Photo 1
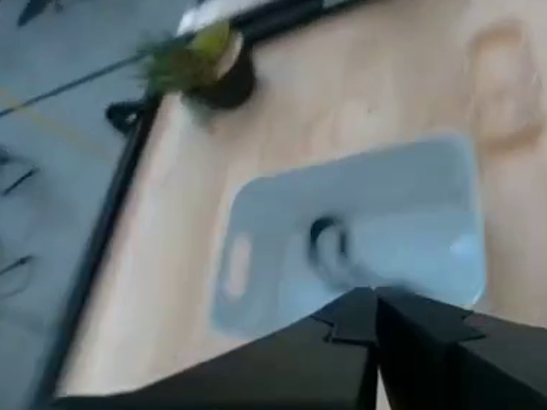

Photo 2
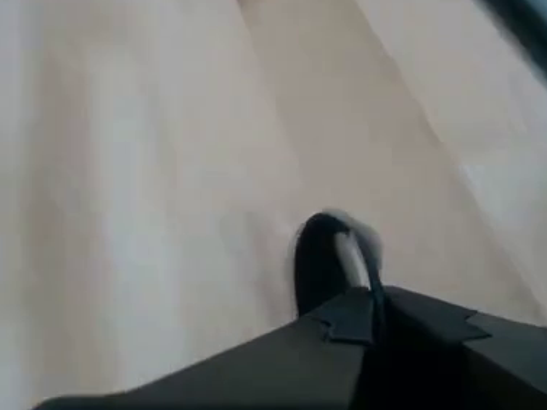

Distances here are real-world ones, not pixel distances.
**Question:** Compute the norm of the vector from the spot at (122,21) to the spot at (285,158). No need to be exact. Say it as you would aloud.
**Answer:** Eleven centimetres

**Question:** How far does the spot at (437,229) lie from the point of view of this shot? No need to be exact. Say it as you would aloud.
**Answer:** Fourteen centimetres

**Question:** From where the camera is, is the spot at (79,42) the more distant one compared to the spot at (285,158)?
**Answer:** Yep

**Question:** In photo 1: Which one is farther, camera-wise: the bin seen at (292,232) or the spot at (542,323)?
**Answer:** The bin seen at (292,232)

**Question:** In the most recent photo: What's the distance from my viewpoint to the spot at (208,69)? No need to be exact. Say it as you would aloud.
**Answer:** Nineteen centimetres

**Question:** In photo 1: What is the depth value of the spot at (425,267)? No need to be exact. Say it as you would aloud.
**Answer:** Thirty-five centimetres

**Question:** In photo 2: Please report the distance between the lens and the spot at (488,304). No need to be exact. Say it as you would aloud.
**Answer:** Twelve centimetres

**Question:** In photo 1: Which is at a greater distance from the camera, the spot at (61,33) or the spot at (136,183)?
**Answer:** The spot at (61,33)

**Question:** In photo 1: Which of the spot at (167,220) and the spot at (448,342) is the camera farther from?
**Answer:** The spot at (167,220)

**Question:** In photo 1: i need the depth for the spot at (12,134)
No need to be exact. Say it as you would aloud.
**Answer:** Three hundred forty-three centimetres

